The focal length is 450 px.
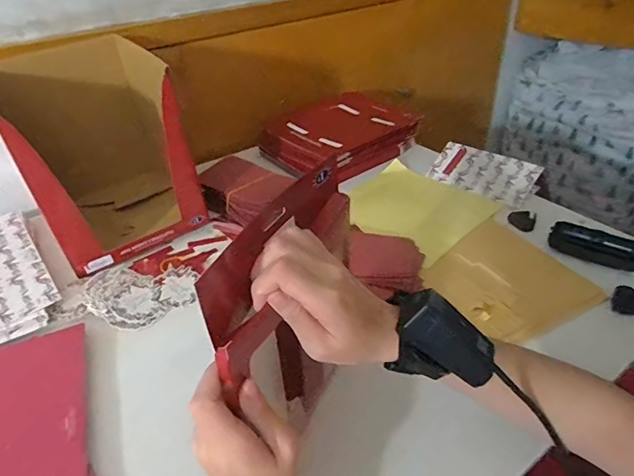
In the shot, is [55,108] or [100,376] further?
[55,108]

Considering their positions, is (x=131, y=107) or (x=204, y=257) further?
(x=131, y=107)

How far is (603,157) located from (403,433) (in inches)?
50.06

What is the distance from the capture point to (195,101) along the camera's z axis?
97.3 centimetres

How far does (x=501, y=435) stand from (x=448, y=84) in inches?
52.08

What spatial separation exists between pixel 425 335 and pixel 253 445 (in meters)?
0.13

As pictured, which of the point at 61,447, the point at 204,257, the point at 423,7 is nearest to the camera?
the point at 61,447

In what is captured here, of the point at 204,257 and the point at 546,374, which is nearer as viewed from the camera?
the point at 546,374

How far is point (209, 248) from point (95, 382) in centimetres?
24.7

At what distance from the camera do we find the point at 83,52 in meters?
0.69

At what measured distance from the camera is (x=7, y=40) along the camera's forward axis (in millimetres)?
654

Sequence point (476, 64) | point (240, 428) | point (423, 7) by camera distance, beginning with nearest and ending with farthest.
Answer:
1. point (240, 428)
2. point (423, 7)
3. point (476, 64)

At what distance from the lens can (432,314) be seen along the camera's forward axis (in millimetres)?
282

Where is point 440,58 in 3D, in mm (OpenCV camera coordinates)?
(381, -554, 1386)

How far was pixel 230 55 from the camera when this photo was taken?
3.100 feet

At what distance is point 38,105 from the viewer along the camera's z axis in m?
0.69

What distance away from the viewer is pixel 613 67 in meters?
1.27

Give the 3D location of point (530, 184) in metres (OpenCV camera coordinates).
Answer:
(0.348, -0.087, 0.733)

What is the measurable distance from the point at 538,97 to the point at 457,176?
815 mm

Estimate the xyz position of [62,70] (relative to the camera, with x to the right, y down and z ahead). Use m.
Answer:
(-0.389, -0.257, 0.687)

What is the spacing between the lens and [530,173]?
0.74m

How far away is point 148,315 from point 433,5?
3.585 ft

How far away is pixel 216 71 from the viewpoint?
0.95m
